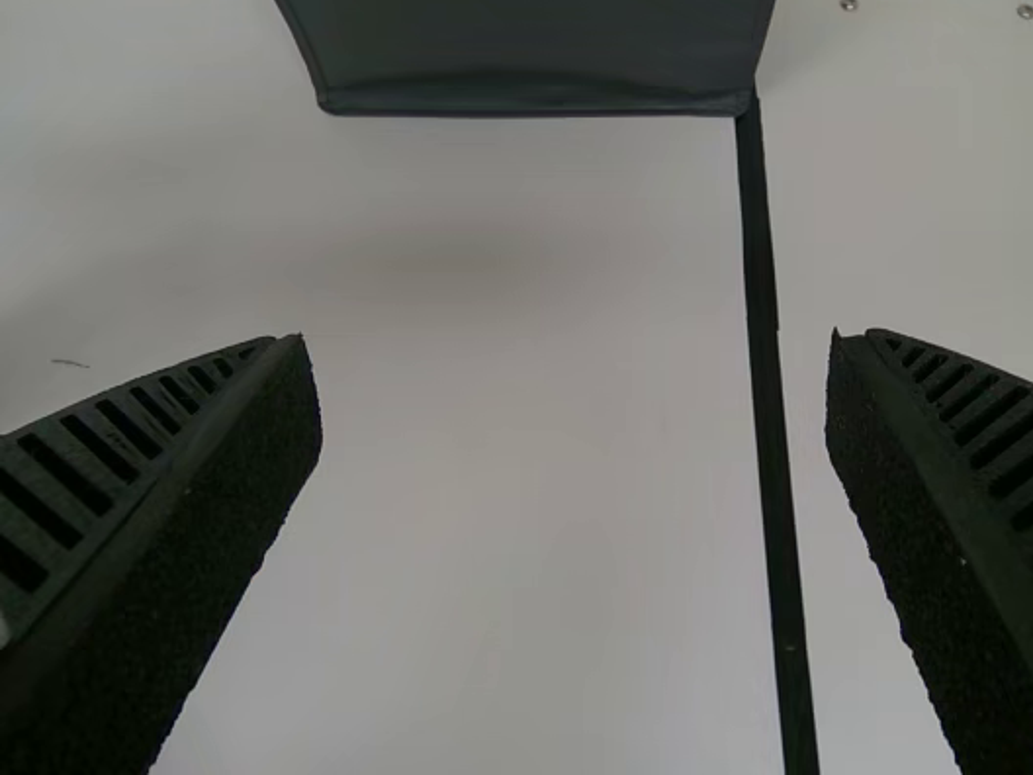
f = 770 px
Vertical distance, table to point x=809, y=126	0.000 metres
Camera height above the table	0.428 metres
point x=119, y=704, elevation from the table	0.348 metres
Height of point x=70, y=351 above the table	0.000 metres
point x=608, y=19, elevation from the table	0.089 metres
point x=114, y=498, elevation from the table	0.347 metres
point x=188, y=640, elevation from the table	0.338 metres
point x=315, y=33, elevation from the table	0.067 metres
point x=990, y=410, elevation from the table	0.342 metres
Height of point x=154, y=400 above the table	0.337 metres
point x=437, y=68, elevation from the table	0.044 metres
